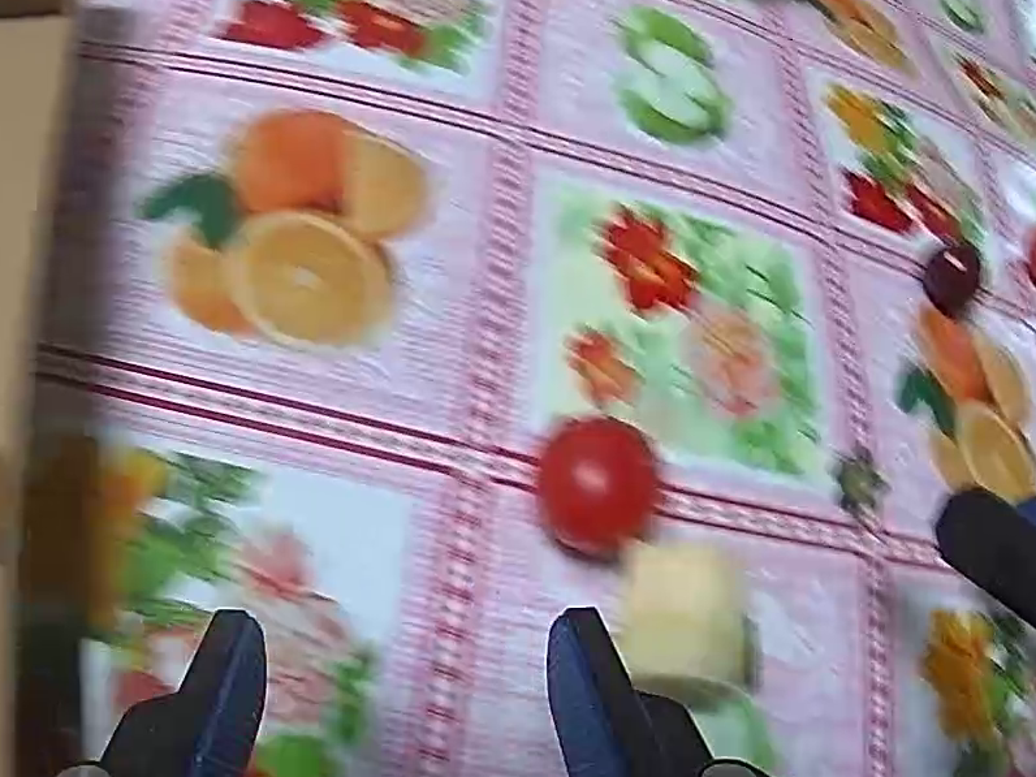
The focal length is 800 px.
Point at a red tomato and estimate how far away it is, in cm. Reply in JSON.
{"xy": [596, 484], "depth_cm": 17.2}
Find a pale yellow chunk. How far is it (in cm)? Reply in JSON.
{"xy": [686, 617], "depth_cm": 15.6}
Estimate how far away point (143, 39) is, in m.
0.247
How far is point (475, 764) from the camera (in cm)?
16.3
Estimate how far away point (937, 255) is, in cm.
25.1
